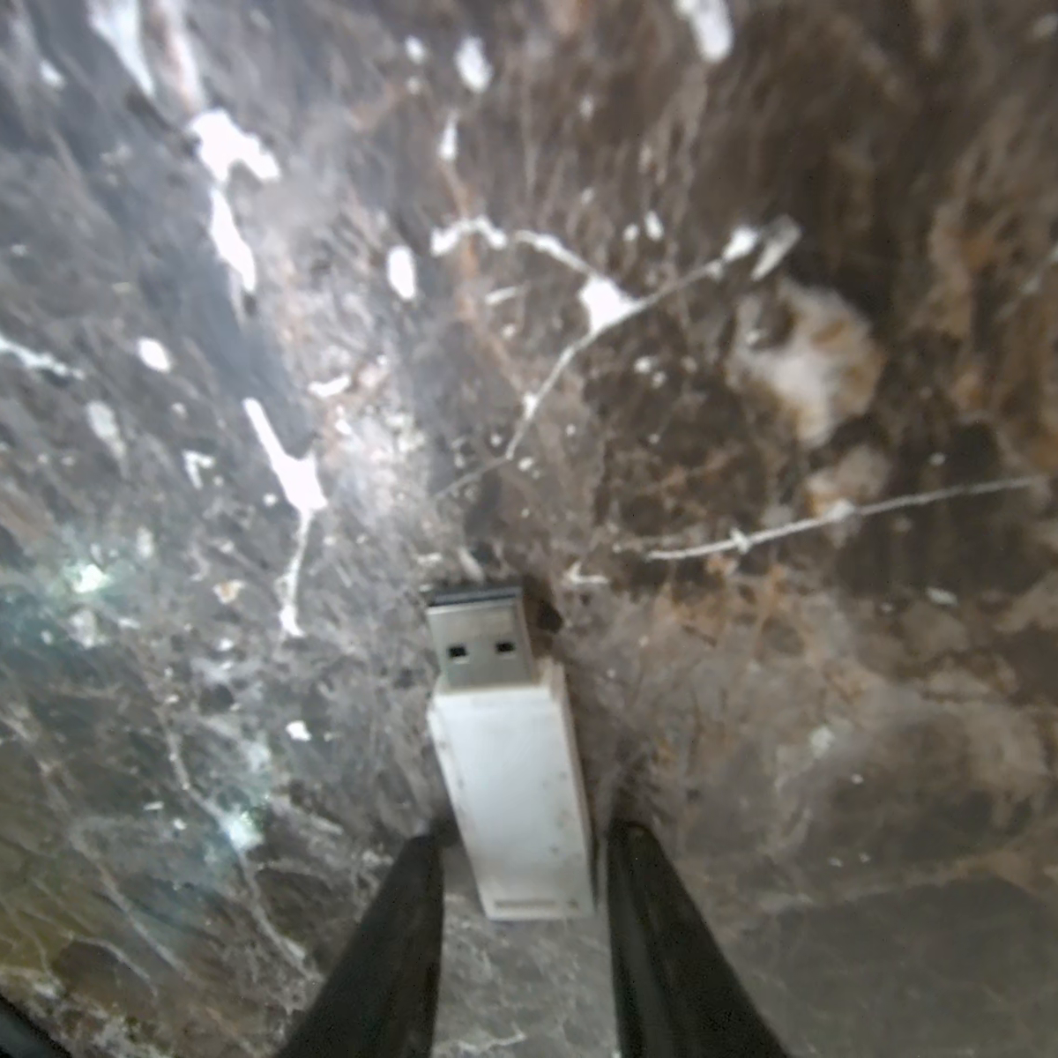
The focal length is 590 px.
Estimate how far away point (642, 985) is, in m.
0.07
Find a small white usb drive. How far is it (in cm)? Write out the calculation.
Position in the image: (504, 740)
Edge pixels: (441, 766), (574, 743)
Span in pixels = √((574 - 441)² + (766 - 743)²) = 135 px
Actual span ≈ 1.9 cm
Depth = focal length × actual span / span in pixels = 590 × 1.9 / 135 = 8.3 cm
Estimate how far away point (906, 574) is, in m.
0.07
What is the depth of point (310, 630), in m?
0.08
